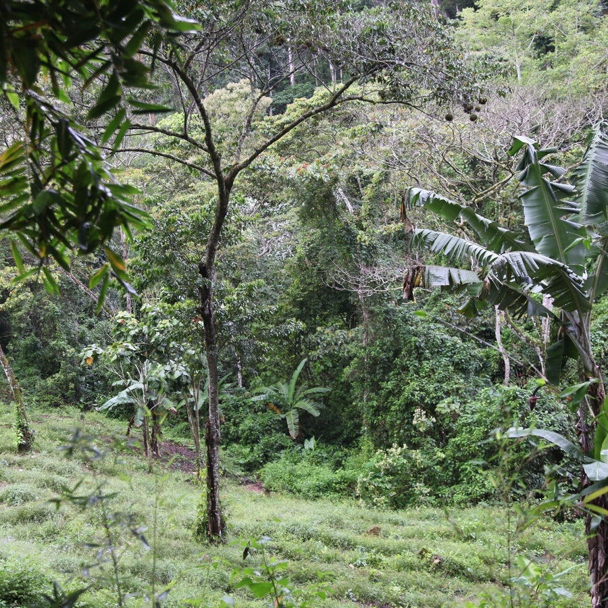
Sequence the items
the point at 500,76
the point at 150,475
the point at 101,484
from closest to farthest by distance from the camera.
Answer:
1. the point at 101,484
2. the point at 500,76
3. the point at 150,475

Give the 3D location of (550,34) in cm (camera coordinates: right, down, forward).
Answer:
(755, -825, 1439)

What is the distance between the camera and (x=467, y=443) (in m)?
7.72

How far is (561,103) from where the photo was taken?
34.8 ft

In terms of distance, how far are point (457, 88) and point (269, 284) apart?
27.1 feet

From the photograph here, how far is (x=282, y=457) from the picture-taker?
10047mm

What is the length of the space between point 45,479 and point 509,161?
9.15 meters

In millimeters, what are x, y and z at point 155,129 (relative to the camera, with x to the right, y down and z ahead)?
(-1420, -1672, 4508)

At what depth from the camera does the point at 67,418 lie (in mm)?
11414

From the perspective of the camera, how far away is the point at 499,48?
14656 mm

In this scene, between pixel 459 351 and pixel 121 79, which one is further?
pixel 459 351

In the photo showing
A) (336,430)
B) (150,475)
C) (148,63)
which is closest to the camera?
(148,63)

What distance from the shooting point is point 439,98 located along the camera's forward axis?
5.48m

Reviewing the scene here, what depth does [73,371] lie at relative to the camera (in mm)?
12836

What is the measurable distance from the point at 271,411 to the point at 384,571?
7000 mm

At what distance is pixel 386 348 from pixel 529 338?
3.32 meters

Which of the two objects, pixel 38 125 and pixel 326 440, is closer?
pixel 38 125

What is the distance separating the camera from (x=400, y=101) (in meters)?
5.29

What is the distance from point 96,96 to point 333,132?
21.8 feet

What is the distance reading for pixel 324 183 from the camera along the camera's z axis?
10023 millimetres

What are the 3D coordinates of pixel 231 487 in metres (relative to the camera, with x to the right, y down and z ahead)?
(-1.35, 3.41, 8.75)

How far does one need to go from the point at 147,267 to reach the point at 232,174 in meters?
1.68
